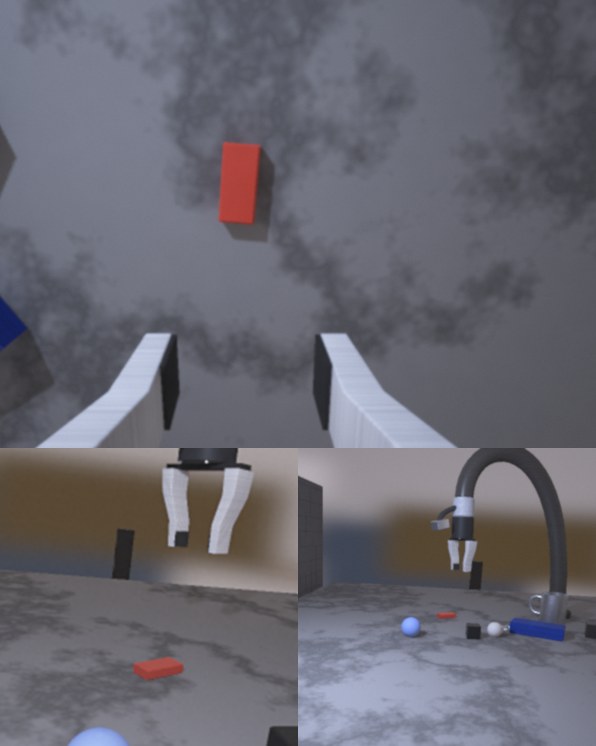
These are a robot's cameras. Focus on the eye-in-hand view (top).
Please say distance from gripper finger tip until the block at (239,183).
12.9 centimetres in a straight line.
